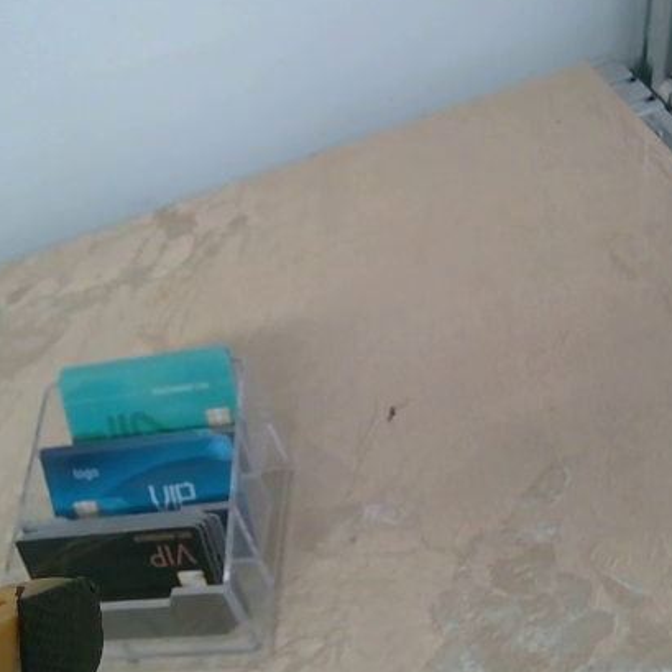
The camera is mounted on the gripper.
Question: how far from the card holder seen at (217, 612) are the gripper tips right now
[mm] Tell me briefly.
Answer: Roughly 195 millimetres.

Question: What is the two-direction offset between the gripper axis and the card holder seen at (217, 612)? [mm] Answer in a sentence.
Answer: It's 77 millimetres left and 130 millimetres down.

